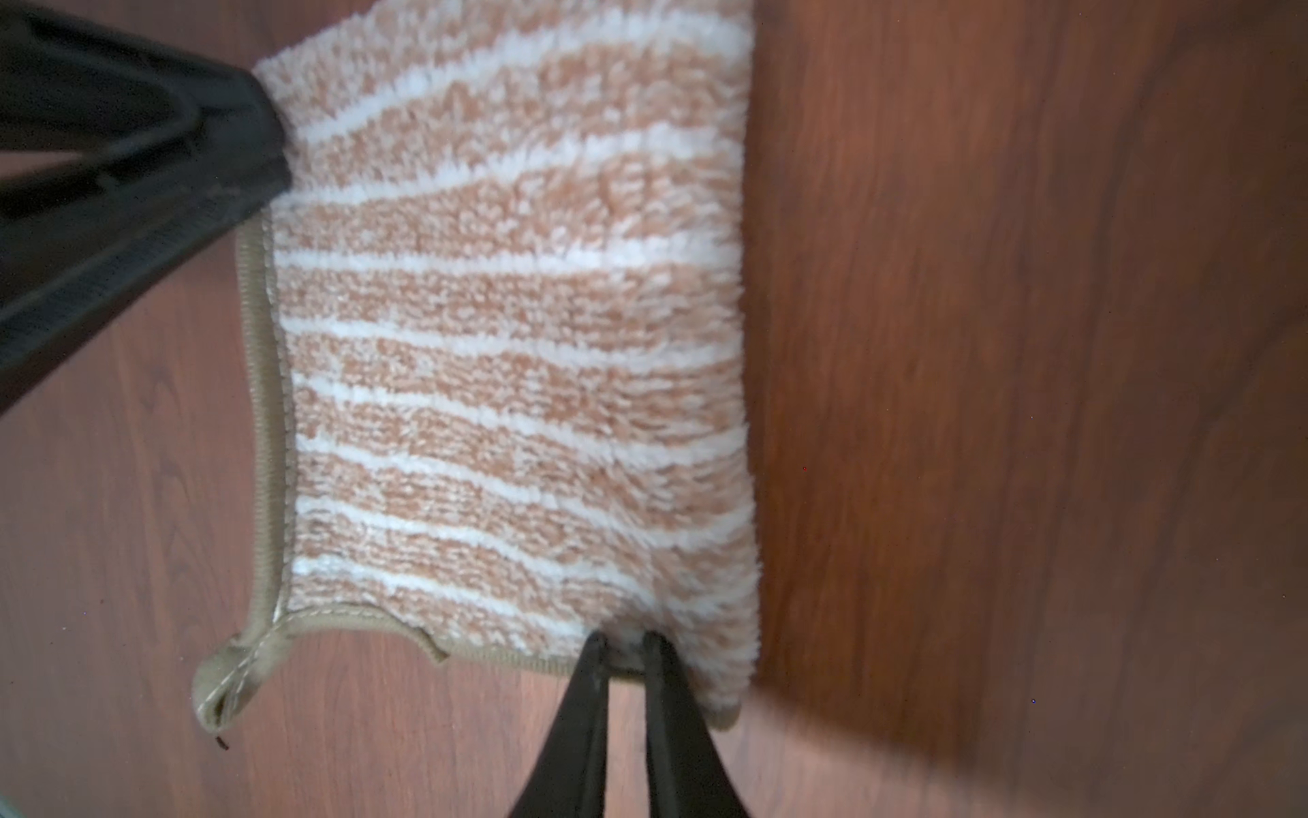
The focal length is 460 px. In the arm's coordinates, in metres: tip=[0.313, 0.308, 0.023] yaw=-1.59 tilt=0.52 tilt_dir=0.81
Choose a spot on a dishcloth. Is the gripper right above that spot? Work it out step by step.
Dishcloth: at (488, 265)
Where the gripper would land: (660, 637)
Error right in the image ≈ -0.027 m
Error up in the image ≈ 0.075 m
Image right, in the arm's axes = (cos(yaw), sin(yaw)) = (cos(-1.59), sin(-1.59)) = (-0.019, -1.000)
Image up, in the arm's axes = (-sin(yaw), cos(yaw)) = (1.000, -0.019)
Move = error right × image right + error up × image up = -0.027 × (-0.019, -1.000) + 0.075 × (1.000, -0.019) = (0.076, 0.026) m
Target = tip + move = (0.313, 0.308) + (0.076, 0.026) = (0.389, 0.334) m
Length of the move = √(0.076² + 0.026²) = 0.080 m
Lined up (within 0.02 m)? 0.080 ≥ 0.02, so no
